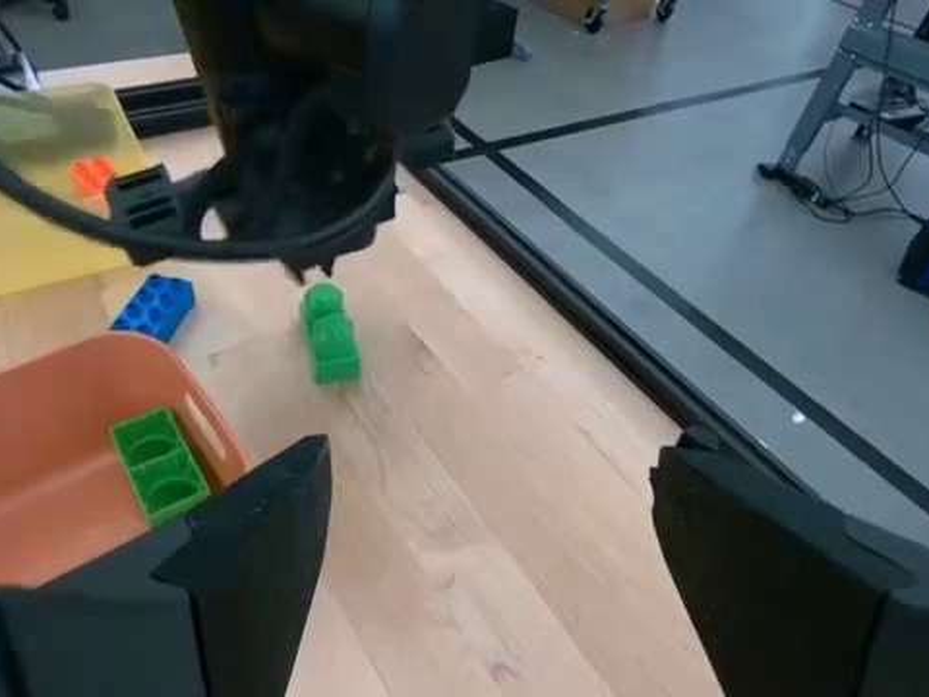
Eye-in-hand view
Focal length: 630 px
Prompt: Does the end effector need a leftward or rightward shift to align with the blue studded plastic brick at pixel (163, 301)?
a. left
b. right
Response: a

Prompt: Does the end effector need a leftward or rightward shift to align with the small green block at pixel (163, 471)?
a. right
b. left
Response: b

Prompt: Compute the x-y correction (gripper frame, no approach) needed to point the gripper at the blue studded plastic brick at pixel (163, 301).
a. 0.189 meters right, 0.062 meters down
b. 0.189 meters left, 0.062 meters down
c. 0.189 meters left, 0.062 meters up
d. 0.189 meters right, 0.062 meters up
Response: b

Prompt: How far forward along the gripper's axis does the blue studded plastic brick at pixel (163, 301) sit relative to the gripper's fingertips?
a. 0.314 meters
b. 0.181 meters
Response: a

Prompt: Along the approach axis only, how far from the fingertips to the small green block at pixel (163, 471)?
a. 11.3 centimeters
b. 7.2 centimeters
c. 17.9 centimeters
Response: c

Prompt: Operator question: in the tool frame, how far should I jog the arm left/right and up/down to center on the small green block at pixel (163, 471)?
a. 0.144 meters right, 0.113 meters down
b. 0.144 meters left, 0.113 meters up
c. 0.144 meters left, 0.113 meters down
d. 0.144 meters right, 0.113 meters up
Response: c

